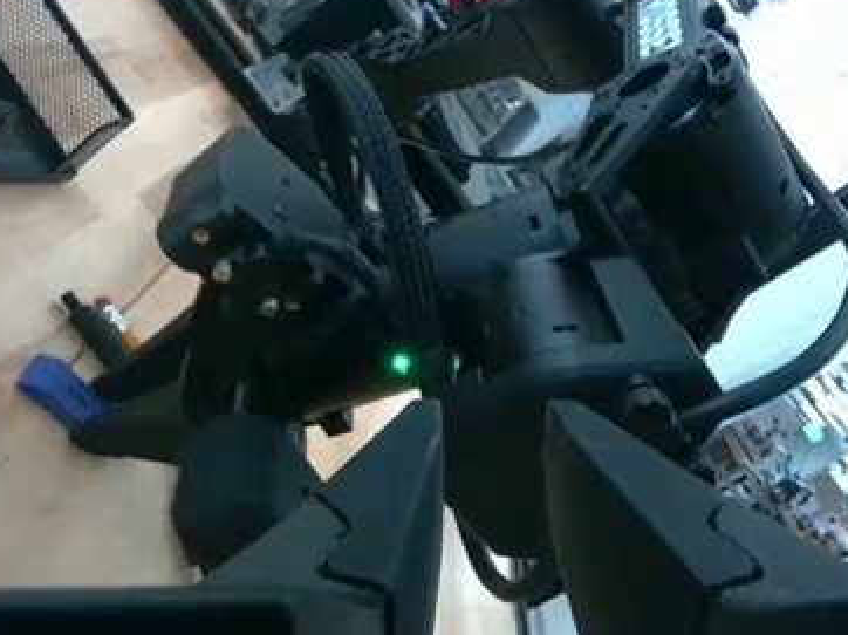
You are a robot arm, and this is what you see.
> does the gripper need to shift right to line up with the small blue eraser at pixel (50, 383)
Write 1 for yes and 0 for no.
0
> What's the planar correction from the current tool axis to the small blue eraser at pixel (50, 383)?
6.2 in to the left, 2.9 in down
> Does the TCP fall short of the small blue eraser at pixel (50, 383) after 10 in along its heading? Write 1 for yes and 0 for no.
0
